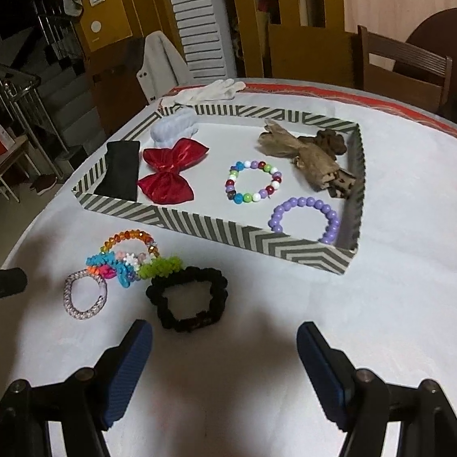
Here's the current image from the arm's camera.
Operator: Can you see whether the striped tray or the red bow is farther from the camera?
Robot: the red bow
Operator: In this picture, how far from the camera is the black scrunchie (cm)?
Robot: about 20 cm
Operator: Looking at the picture, what's the actual width of the black scrunchie (cm)?
Robot: about 6 cm
Operator: How far would I have to move to get from the red bow at (164, 187) to the black scrunchie at (212, 275) in a straight line (cm)?
Robot: about 13 cm
